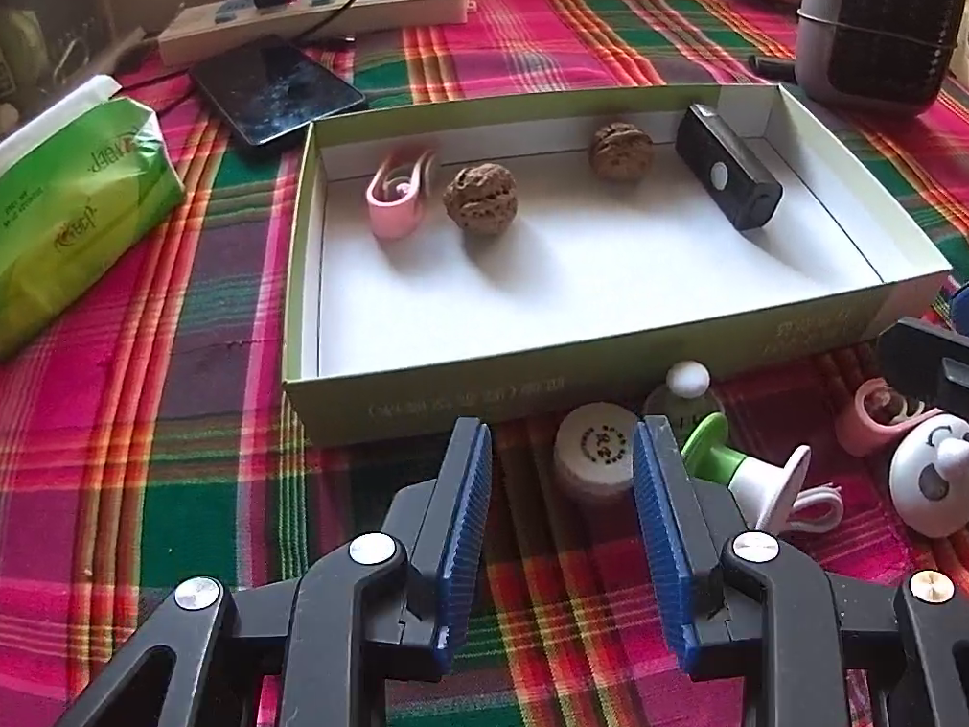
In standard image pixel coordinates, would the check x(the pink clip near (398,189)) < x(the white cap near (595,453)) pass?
Yes
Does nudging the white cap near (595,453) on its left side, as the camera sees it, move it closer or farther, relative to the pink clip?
Farther
